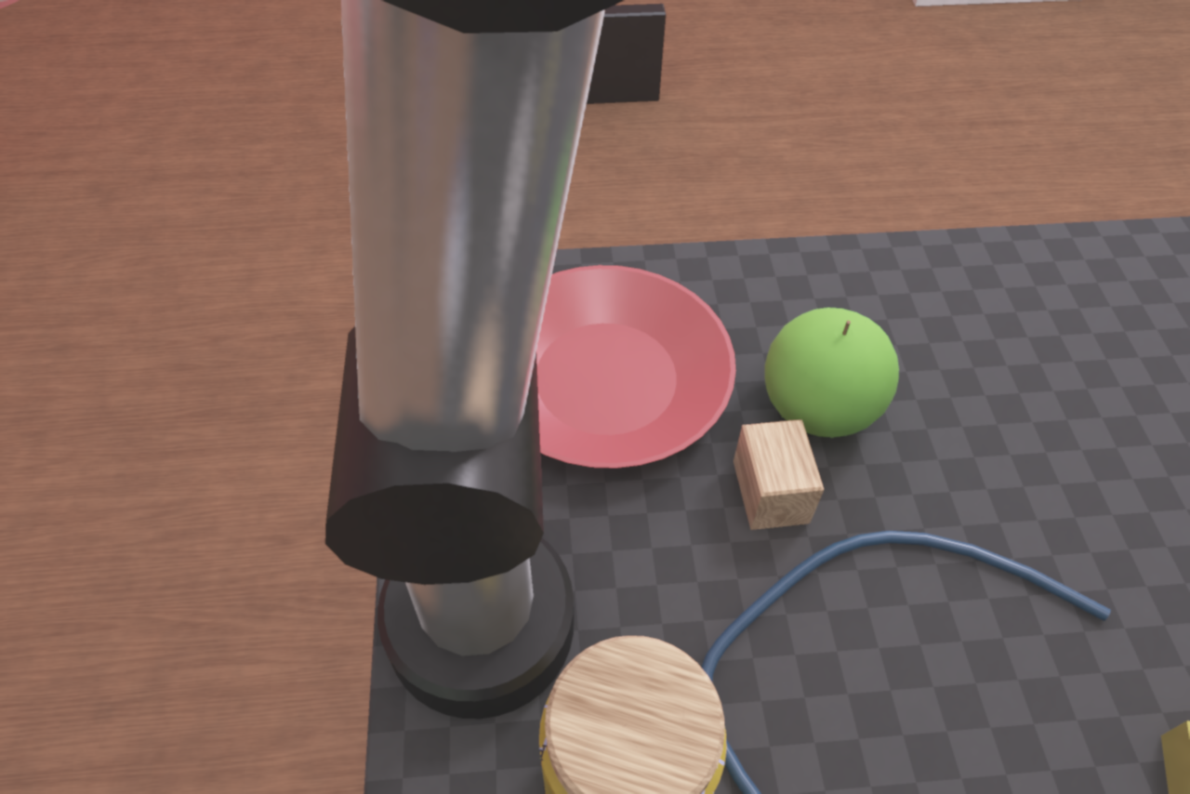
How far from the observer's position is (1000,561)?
0.498 meters

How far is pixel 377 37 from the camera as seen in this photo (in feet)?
0.596

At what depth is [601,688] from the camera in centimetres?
34.9

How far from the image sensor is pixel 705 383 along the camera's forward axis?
559 mm

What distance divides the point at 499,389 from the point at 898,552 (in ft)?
1.046

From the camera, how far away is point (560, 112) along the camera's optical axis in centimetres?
20.1

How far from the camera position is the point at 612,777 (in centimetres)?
33.0

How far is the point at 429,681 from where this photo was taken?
427 millimetres

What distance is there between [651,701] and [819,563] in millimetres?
183

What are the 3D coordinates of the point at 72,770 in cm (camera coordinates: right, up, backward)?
(-73.1, -52.2, -127.5)

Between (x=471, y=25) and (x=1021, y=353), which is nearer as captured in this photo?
(x=471, y=25)

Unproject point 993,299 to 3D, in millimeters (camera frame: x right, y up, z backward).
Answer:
(272, 66, -621)

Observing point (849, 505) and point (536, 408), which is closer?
point (536, 408)

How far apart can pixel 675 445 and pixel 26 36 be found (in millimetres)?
2519

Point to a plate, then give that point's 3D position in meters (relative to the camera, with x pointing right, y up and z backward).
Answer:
[628,367], at (0.021, 0.019, -0.578)

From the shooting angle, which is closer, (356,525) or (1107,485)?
(356,525)

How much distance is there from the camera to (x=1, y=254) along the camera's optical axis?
1.865 m

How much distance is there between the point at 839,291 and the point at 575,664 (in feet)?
1.203
